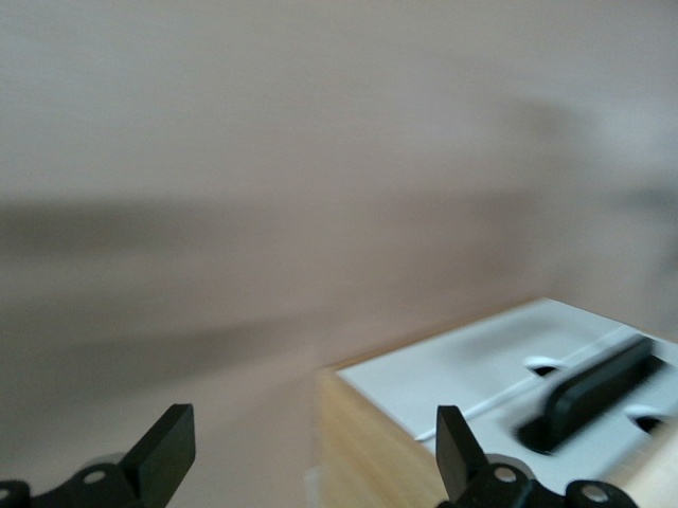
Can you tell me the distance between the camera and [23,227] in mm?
209

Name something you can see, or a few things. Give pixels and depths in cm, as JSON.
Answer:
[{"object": "handle", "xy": [592, 389], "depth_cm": 28.2}]

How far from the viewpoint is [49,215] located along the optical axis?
0.702 ft

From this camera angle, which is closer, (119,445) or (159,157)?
(159,157)

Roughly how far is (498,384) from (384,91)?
0.822 ft

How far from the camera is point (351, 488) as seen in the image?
325 millimetres

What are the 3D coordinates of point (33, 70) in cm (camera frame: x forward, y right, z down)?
(19.6, -14.9, -9.1)

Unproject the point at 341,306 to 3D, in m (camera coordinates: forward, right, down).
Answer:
(0.345, -0.001, 0.040)

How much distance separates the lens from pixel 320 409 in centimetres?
35.3

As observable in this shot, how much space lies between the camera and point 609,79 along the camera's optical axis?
0.498 metres

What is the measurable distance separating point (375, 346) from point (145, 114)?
26.3 cm

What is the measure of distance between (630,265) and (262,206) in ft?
2.200

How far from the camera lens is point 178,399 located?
28.1cm

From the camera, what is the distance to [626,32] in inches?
19.32

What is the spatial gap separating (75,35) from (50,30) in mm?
10

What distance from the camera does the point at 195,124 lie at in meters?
0.244

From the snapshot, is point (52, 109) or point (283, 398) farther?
point (283, 398)

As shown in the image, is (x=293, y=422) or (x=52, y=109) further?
(x=293, y=422)
